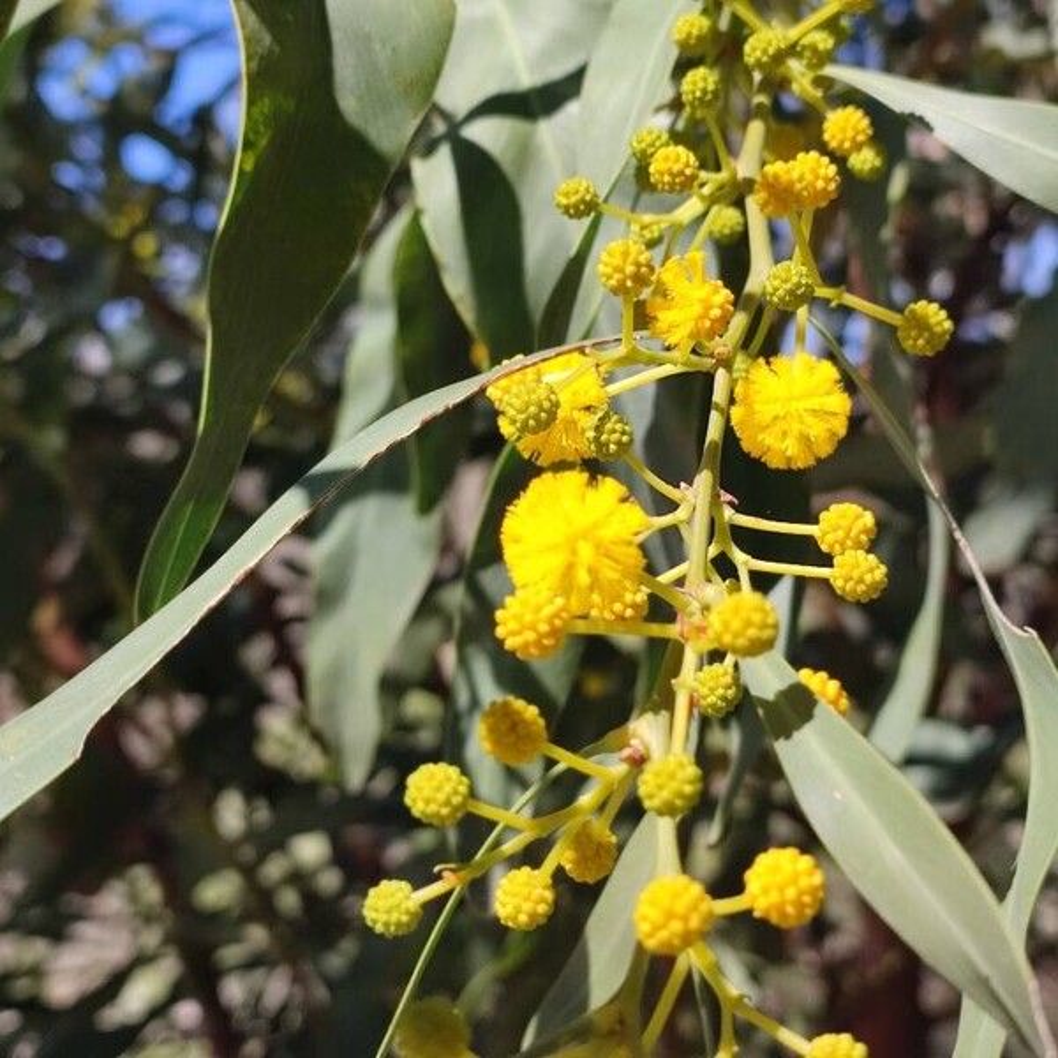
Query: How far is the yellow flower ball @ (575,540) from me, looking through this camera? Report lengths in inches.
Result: Roughly 5.7 in from the viewpoint.
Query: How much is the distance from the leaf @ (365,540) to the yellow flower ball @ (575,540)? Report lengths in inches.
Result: It's about 4.0 in.
